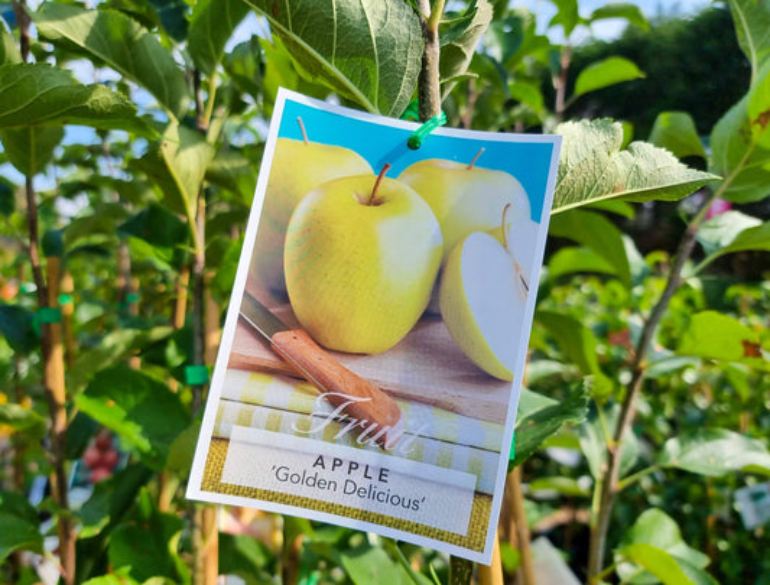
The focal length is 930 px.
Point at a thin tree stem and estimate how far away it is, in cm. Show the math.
Position in the image: (632, 400)
Endpoints: (588, 579), (707, 198)
Apparent size = √((707 − 588)² + (579 − 198)²) = 399 px
Real size ≈ 21.3 cm
Depth = focal length × real size / apparent size = 930 × 21.3 / 399 = 49.6 cm
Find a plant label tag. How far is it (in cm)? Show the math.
Position in the image: (379, 328)
Endpoints: (340, 523), (418, 124)
Apparent size = √((418 − 340)² + (523 − 124)²) = 407 px
Real size ≈ 13.7 cm
Depth = focal length × real size / apparent size = 930 × 13.7 / 407 = 31.3 cm
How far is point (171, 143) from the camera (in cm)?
38.6
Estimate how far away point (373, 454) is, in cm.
30.7
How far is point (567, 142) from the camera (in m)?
0.324
